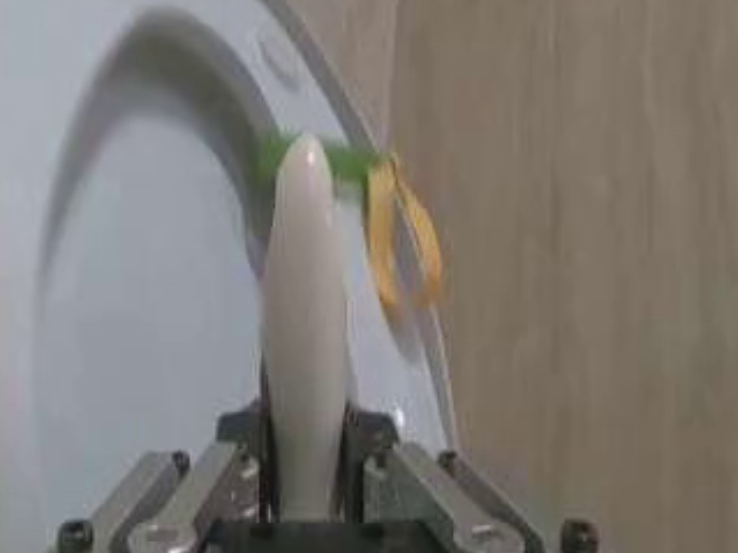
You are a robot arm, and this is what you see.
From the lens, the spot at pixel 648,82 is about 81.7 cm away.
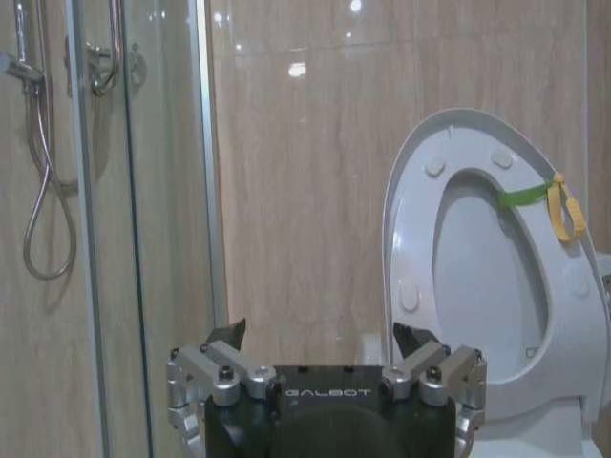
From the lens, the spot at pixel 83,117 is about 42.1 cm away.
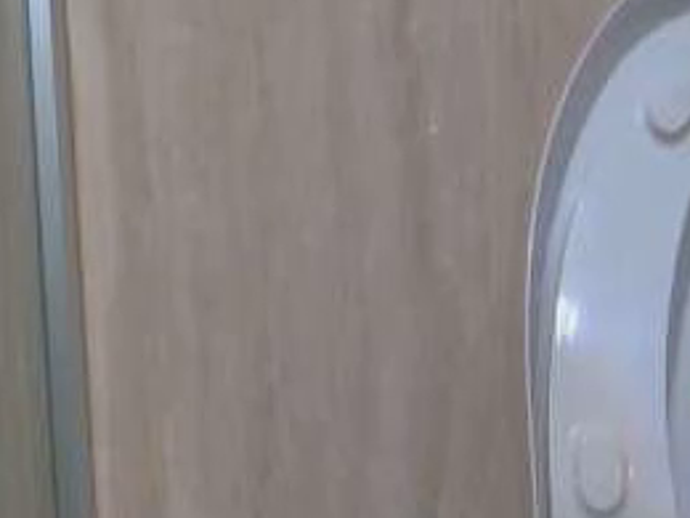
From the lens, the spot at pixel 128,94 is about 93.7 cm away.
